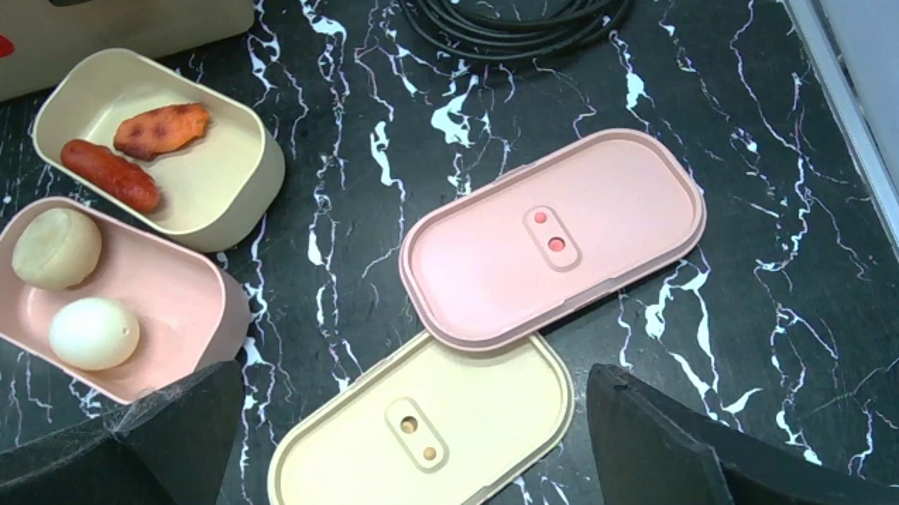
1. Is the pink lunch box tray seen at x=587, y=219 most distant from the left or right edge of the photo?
left
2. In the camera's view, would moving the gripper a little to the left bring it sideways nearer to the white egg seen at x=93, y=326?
yes
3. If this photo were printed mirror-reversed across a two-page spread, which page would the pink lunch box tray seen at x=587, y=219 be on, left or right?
left
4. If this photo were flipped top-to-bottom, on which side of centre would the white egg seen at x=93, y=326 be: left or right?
left
